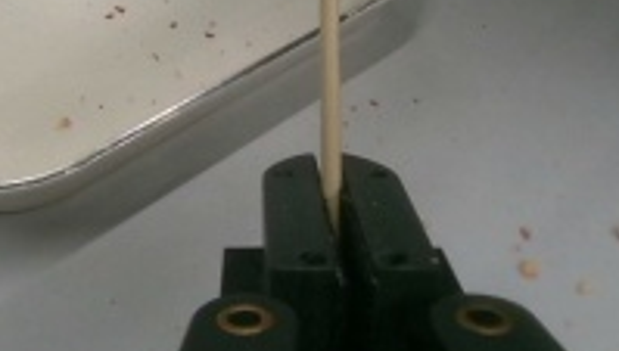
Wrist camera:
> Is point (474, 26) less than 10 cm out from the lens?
No
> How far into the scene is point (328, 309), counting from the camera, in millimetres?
77
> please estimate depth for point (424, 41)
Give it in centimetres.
19.1
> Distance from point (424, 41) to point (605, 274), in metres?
0.077
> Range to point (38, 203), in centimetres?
12.9
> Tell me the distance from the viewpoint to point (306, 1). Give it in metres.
0.186
